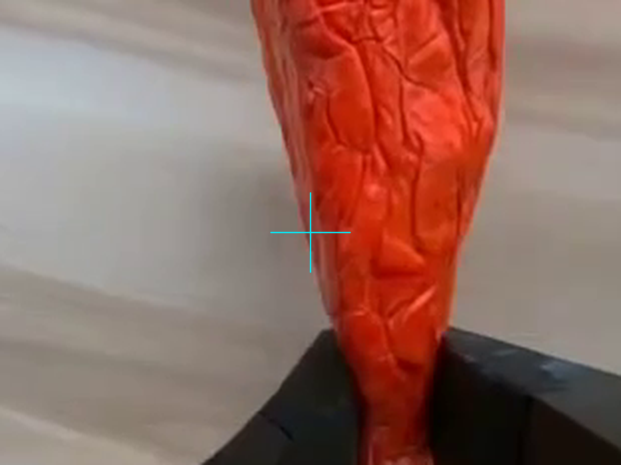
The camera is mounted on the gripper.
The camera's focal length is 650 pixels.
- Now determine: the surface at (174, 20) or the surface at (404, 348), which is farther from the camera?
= surface at (174, 20)
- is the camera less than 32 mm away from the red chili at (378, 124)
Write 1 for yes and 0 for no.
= 0
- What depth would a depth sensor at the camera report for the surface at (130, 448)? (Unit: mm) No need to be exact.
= 156
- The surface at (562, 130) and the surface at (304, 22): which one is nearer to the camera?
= surface at (304, 22)
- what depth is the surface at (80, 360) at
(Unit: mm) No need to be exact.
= 152
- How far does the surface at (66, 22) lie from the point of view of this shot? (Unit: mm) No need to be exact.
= 134
